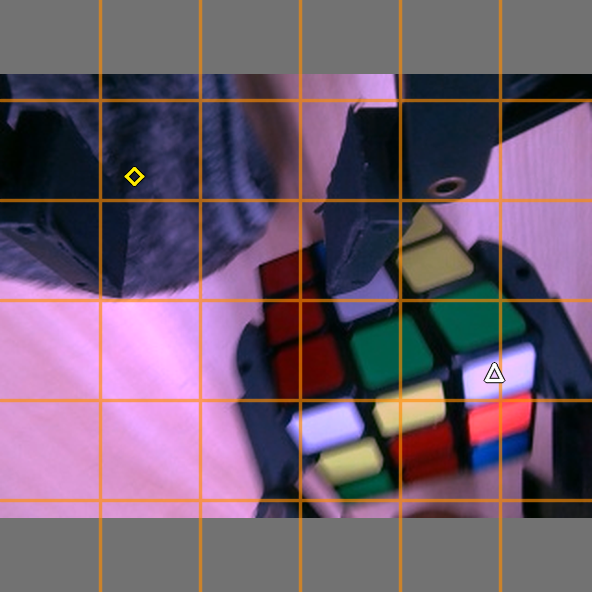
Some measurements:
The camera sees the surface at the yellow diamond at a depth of 125 mm.
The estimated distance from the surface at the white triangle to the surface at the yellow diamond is 114 mm.
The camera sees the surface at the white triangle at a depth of 89 mm.
